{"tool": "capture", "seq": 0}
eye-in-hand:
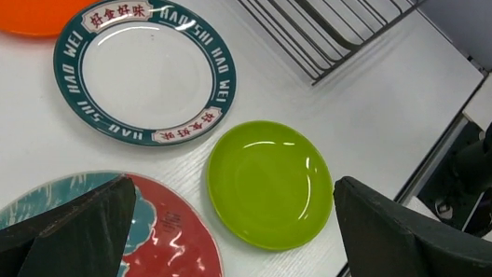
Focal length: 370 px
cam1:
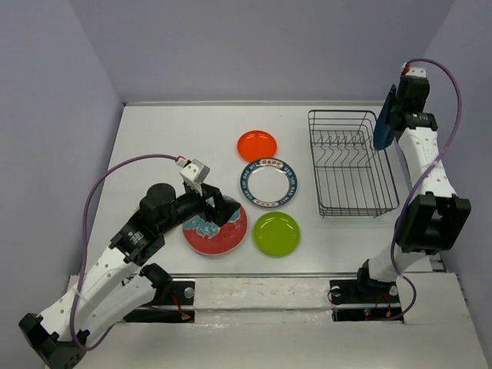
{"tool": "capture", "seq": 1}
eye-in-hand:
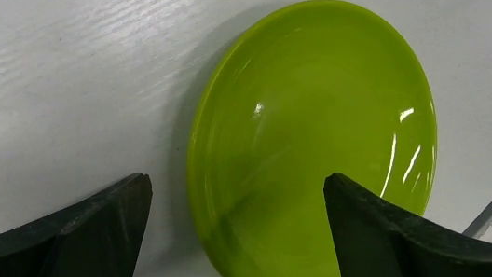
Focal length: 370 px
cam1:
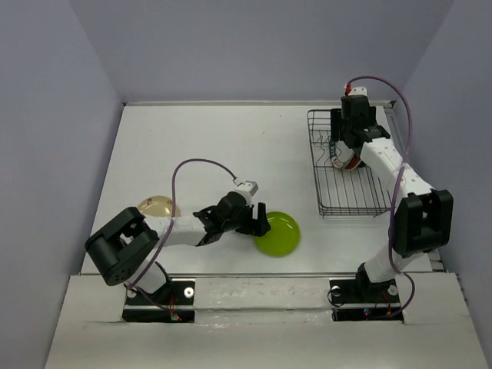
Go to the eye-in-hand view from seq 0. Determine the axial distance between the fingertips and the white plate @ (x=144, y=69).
25.0 cm.
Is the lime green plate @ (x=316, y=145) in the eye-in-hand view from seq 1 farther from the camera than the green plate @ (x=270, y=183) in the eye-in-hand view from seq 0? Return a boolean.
False
